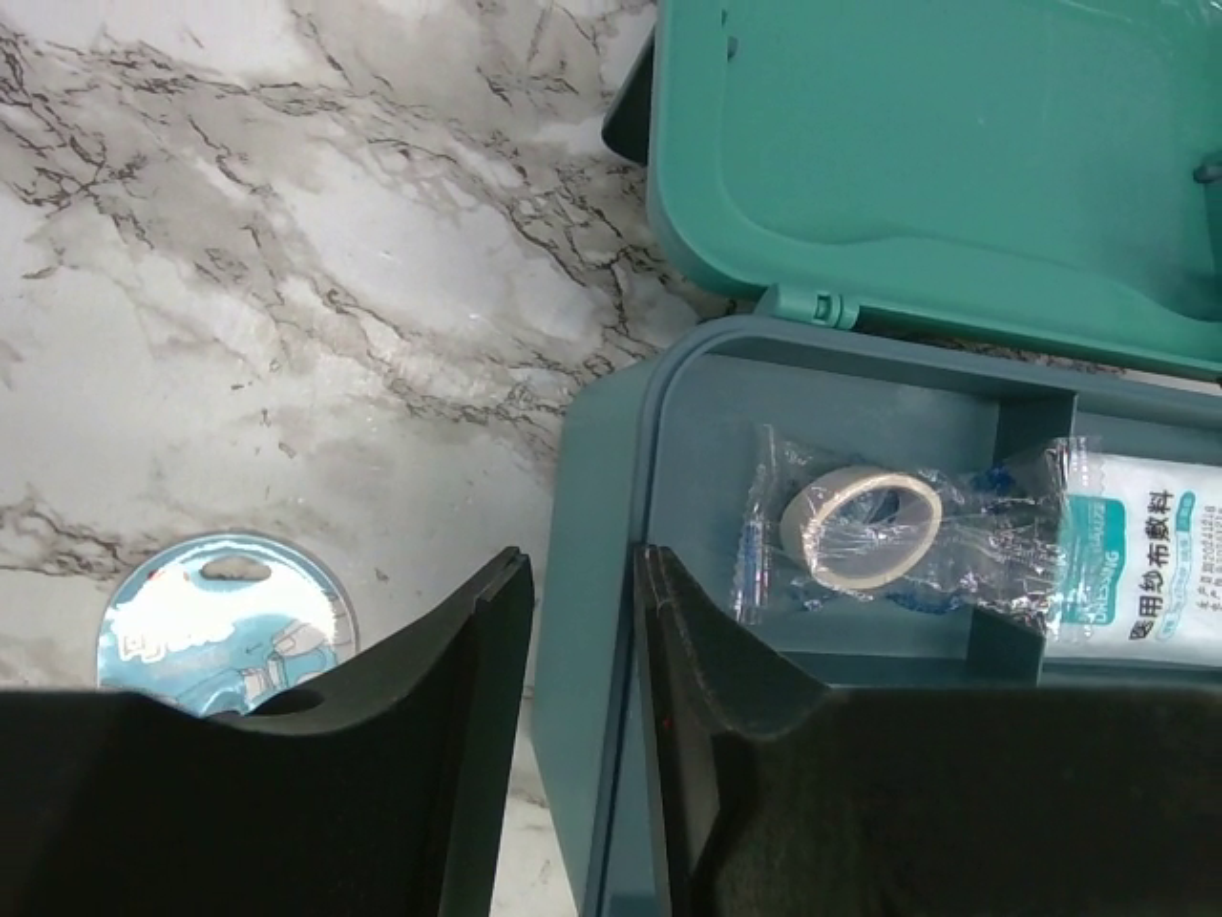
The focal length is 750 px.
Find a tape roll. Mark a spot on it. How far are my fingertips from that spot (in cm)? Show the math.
Where the fingertips would meet: at (581, 561), depth ≈ 14.9 cm
Tape roll: at (863, 564), depth ≈ 17.8 cm
Ahead = object depth − fingertip depth = 17.8 − 14.9 = 2.9 cm
Right of the fingertips ≈ 6.6 cm
Down from the fingertips ≈ 0.4 cm
Distance = √(ahead² + right² + down²) = √(2.9² + 6.6² + 0.4²) = 7.2 cm
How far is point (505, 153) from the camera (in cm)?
26.6
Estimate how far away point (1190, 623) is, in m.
0.210
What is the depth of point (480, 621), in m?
0.101
